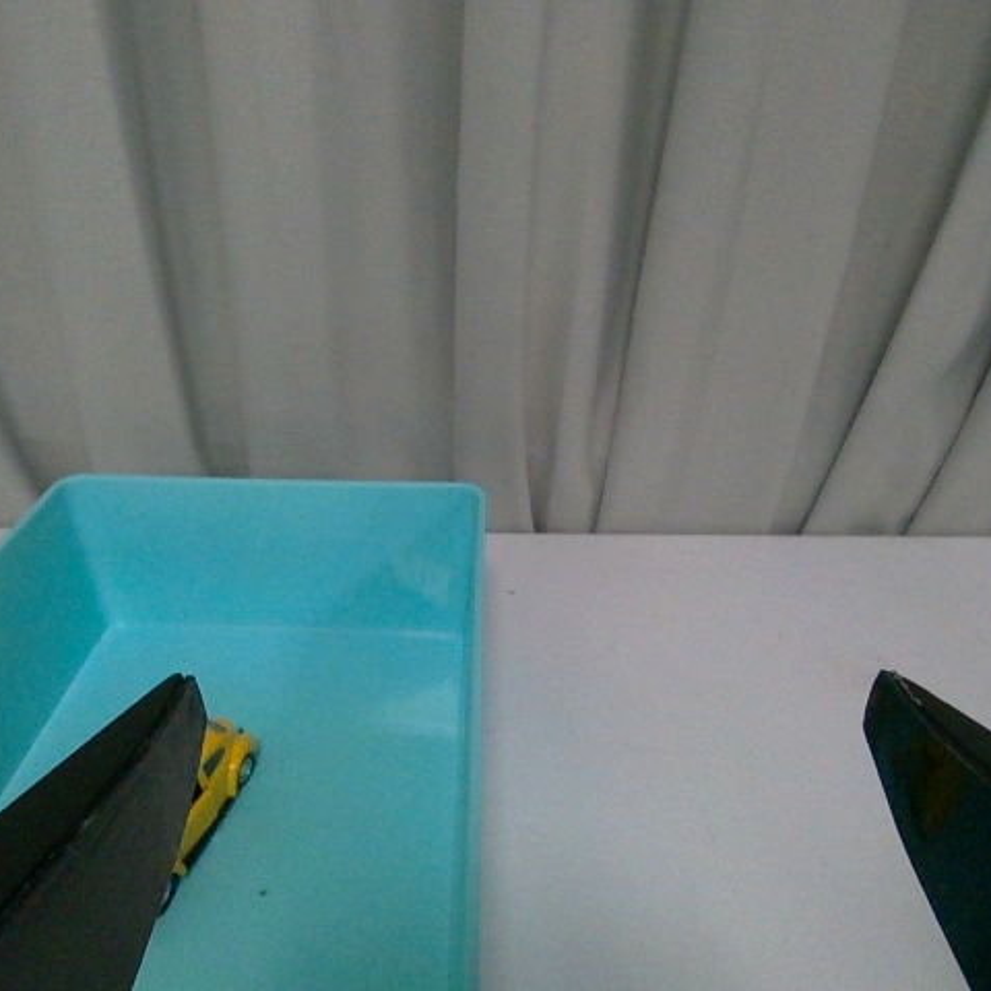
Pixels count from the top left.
Straight-line distance, gripper fingertips to the blue bin at 405,620 (metres)? Round it. Reply in plain English. From the fingertips, the distance to the blue bin at 405,620 comes to 0.39 meters.
